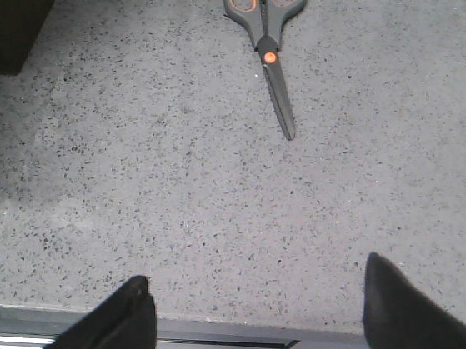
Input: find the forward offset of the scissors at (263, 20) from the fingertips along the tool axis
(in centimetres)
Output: Around 30.3 cm forward.
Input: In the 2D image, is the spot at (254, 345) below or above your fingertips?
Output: The spot at (254, 345) appears below the fingertips in the 2D image.
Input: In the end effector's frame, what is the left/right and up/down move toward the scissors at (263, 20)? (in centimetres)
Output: It's 0.3 cm right and 8.4 cm up.
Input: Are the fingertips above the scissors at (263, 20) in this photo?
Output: No.
